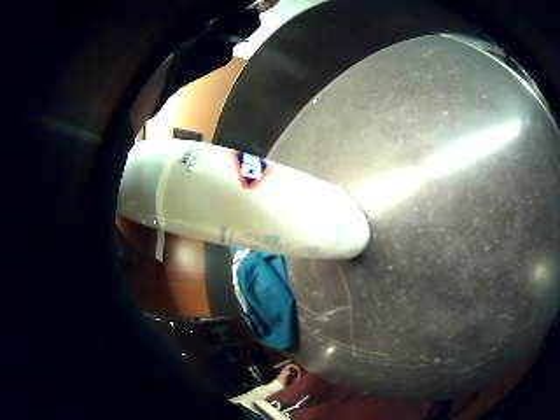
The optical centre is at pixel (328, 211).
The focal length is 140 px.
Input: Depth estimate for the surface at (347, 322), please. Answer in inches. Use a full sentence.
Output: The range from the camera to the surface at (347, 322) is 5.8 in.
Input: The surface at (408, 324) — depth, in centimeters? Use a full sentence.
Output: The surface at (408, 324) appears at a camera distance of 9.8 cm.
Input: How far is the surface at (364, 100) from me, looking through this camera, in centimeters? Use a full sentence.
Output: From where the picture was taken, the surface at (364, 100) is about 17.2 cm away.
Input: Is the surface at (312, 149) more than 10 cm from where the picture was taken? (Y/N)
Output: Y
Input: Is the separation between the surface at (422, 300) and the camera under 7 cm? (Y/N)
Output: N
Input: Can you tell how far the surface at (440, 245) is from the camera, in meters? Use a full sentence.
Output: Relative to the camera, the surface at (440, 245) sits at a depth of 0.097 m.
